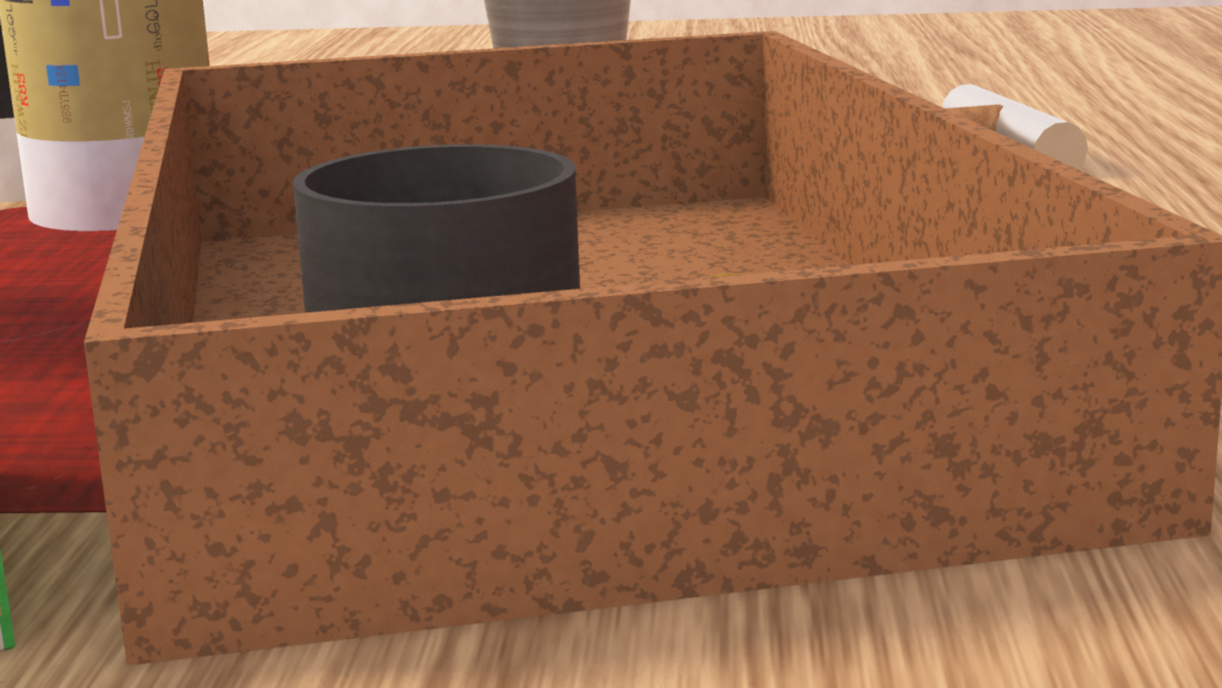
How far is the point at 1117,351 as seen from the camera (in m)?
0.411

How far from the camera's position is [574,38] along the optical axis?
2.871 feet

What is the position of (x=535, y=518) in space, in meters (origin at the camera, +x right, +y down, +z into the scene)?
(-0.017, 0.039, 0.395)

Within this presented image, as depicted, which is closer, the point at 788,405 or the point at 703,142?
the point at 788,405

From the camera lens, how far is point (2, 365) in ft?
1.948

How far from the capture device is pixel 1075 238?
0.474 metres

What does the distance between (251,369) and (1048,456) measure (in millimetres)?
187

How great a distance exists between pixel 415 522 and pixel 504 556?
0.022m

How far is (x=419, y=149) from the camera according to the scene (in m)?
0.486

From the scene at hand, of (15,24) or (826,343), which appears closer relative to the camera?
(826,343)

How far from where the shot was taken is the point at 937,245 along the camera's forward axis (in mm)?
575

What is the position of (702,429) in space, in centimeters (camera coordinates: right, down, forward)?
(2.1, 1.9, 39.6)

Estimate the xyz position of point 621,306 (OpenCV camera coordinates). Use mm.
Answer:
(2, -8, 384)

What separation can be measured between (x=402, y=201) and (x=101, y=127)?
320mm

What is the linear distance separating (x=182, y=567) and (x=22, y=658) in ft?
0.148

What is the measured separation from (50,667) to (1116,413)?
0.252m

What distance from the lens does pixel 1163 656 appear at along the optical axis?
1.232ft

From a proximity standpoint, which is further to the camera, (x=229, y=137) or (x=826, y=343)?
(x=229, y=137)

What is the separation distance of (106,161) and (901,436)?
46.9cm

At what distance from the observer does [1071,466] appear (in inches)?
16.46

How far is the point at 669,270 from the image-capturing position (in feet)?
2.192
